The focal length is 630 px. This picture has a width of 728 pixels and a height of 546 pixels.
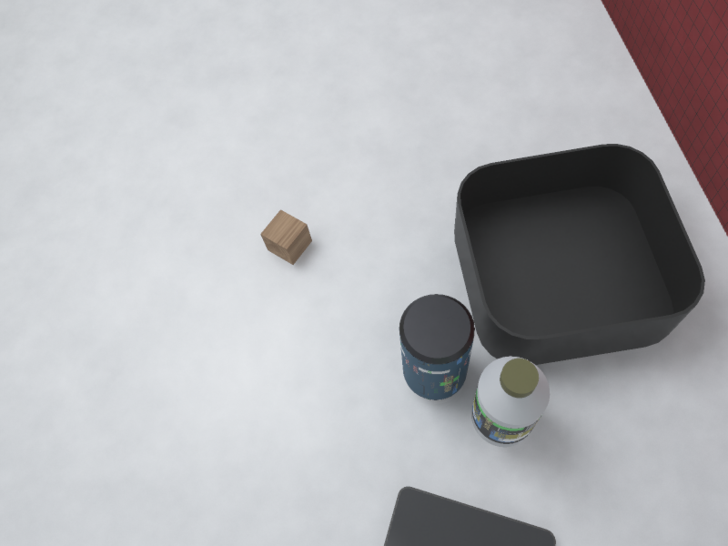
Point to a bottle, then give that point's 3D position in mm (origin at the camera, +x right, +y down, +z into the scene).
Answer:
(509,400), at (121, 106, 527)

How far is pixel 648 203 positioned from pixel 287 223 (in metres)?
0.396

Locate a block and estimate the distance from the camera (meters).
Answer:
(287, 237), 0.704 meters

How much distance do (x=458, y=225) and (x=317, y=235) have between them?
17.0cm

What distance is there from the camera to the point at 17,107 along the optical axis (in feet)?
2.887

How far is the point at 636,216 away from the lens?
0.718 meters

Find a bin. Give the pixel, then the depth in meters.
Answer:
(573,254), 0.703 meters

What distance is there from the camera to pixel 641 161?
67.3 centimetres

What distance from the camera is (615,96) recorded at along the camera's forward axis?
802 millimetres

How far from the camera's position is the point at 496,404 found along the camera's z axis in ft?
1.758

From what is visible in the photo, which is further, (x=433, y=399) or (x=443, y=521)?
(x=433, y=399)

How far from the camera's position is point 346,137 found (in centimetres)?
80.8

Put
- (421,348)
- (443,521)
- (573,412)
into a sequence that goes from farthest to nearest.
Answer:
(573,412), (443,521), (421,348)

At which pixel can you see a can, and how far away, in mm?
[436, 345], 544 mm

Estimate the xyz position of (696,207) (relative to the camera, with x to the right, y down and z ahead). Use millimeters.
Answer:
(379, -75, 720)

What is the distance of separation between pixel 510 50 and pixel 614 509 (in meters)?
0.583

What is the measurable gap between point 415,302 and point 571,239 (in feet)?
0.811

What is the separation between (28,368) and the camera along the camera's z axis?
0.700m

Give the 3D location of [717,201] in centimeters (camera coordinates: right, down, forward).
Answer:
(71.4, -14.4, 127.7)

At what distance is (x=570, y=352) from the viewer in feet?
2.075

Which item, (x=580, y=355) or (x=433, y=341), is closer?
(x=433, y=341)
